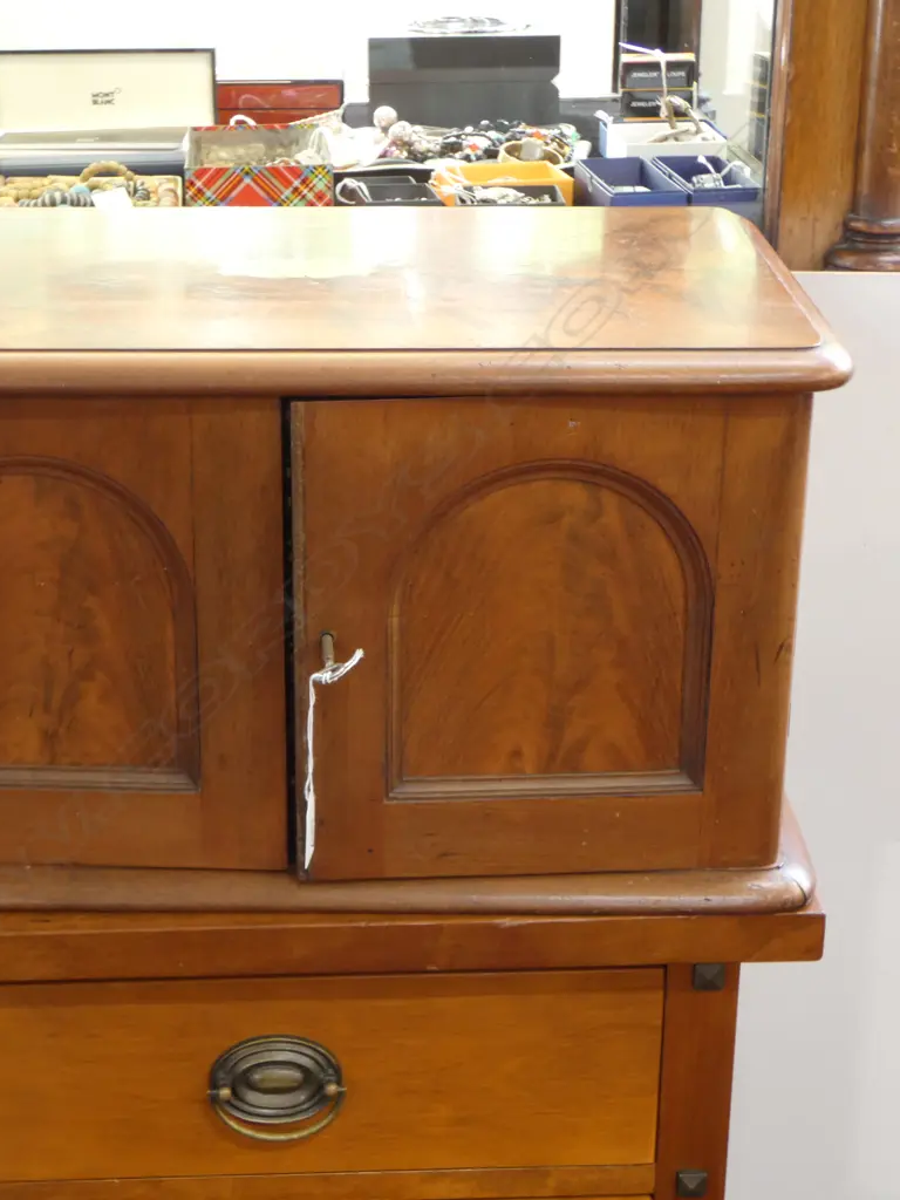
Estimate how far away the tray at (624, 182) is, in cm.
195.6
